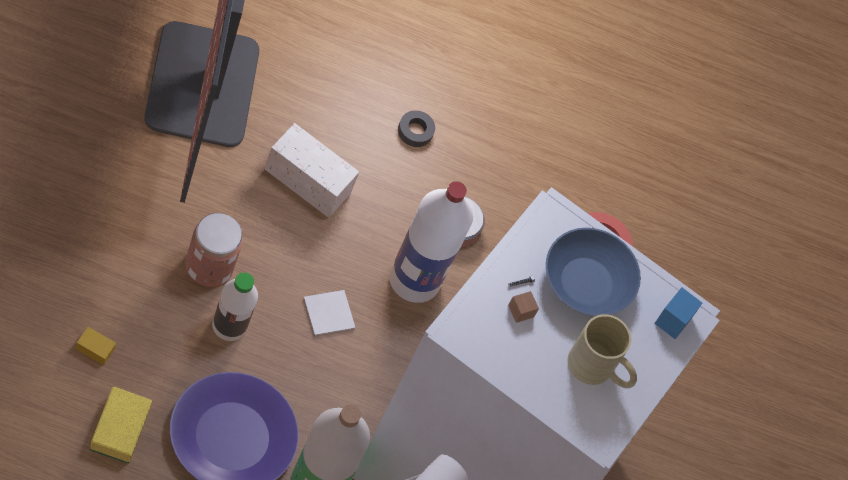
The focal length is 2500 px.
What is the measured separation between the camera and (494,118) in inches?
170.46

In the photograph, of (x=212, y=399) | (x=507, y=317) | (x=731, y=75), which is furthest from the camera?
(x=731, y=75)

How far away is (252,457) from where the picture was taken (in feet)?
12.908

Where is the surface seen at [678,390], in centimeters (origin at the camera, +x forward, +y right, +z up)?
(415.9, 42.3, -25.0)

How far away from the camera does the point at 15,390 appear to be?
12.812ft

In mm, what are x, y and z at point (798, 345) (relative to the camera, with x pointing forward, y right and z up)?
(4250, 637, -179)

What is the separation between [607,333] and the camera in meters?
3.504

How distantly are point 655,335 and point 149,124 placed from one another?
104.2 centimetres

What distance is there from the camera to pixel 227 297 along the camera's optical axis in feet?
12.873

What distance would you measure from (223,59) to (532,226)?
0.749 m

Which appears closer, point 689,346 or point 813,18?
point 689,346

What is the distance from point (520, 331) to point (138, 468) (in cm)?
72.2

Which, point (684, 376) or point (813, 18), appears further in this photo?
point (813, 18)

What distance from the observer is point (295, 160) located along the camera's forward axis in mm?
4118

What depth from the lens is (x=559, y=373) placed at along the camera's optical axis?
3.506 metres

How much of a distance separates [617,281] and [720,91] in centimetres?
96.5

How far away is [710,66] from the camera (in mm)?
4480
